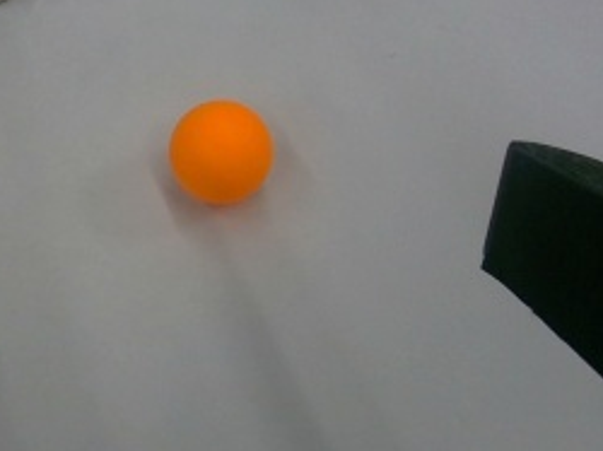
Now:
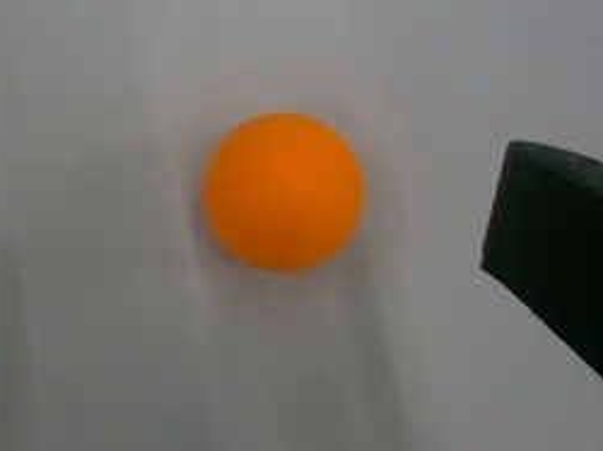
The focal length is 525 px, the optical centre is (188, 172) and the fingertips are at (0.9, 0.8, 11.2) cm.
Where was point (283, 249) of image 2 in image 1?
[227, 182]
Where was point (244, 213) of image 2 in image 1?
[199, 161]
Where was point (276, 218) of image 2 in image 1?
[218, 159]
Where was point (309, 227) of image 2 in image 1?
[240, 163]
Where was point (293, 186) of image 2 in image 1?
[225, 136]
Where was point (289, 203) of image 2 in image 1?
[225, 147]
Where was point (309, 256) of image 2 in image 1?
[242, 187]
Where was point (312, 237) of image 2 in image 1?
[243, 170]
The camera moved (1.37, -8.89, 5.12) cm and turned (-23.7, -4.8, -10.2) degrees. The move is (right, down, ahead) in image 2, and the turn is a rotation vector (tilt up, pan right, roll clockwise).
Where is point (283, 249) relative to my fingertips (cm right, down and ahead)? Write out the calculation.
In image 1: (227, 182)
Lens distortion: small
Without the rotation = (227, 182) rotated by (23.7, 4.8, 10.2) degrees = (295, -35)
Disparity in y = -35 - 249 = -284 px
Pixels from centre = -35 - 172 = -207 px
Depth = (focal length * move down - pixels from centre * move ahead) / disparity = (525 * (-8.89) - (-207) * 5.12) / (-284) = (-4667.25 - (-1059.84)) / (-284) = -3607.41 / (-284) = 12.7 cm
Right of the camera = (x - centre x) * depth / focal length = (283 - 188) * 12.7 / 525 = 2.3 cm
Down from the camera = (y - centre y) * depth / focal length = (249 - 172) * 12.7 / 525 = 1.9 cm
From the fingertips = (right, down, depth) - fingertips = (2.3, 1.9, 12.7) - (0.9, 0.8, 11.2) = (1.4, 1.1, 1.5) cm
Between the fingers? maybe
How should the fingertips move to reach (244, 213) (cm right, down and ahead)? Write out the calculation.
In image 1: (199, 161)
Lens distortion: small
Without the rotation = (199, 161) rotated by (23.7, 4.8, 10.2) degrees = (270, -65)
Disparity in y = -65 - 213 = -278 px
Pixels from centre = -65 - 172 = -237 px
Depth = (focal length * move down - pixels from centre * move ahead) / disparity = (525 * (-8.89) - (-237) * 5.12) / (-278) = (-4667.25 - (-1213.44)) / (-278) = -3453.81 / (-278) = 12.4 cm
Right of the camera = (x - centre x) * depth / focal length = (244 - 188) * 12.4 / 525 = 1.3 cm
Down from the camera = (y - centre y) * depth / focal length = (213 - 172) * 12.4 / 525 = 1.0 cm
From the fingertips = (right, down, depth) - fingertips = (1.3, 1.0, 12.4) - (0.9, 0.8, 11.2) = (0.4, 0.2, 1.2) cm
Between the fingers? maybe
